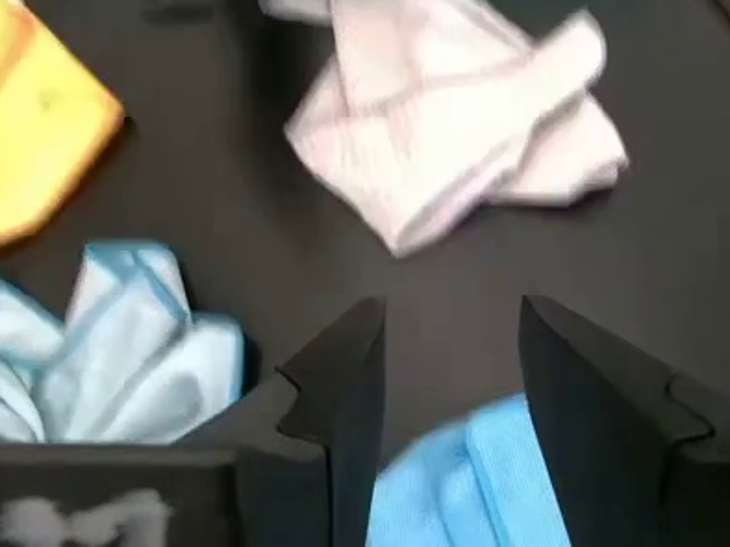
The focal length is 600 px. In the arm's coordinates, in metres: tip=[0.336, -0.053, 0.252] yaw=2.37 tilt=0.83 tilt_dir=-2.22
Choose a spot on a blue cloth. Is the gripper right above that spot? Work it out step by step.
Blue cloth: pixel (462, 492)
Spot straight below the gripper: (471, 445)
Gap right in the picture ≈ -0.005 m
Gap up in the picture ≈ -0.022 m
Picture right, in the arm's axes = (cos(yaw), sin(yaw)) = (cos(2.37), sin(2.37)) = (-0.717, 0.697)
Picture up, in the arm's axes = (-sin(yaw), cos(yaw)) = (-0.697, -0.717)
Move = gap right · picture right + gap up · picture up = -0.005 · (-0.717, 0.697) + (-0.022) · (-0.697, -0.717) = (0.019, 0.012) m
New position = tip + move = (0.336, -0.053) + (0.019, 0.012) = (0.355, -0.041) m
Length of the move = √(0.019² + 0.012²) = 0.022 m
Lined up (within 0.02 m)? 0.022 ≥ 0.02, so no
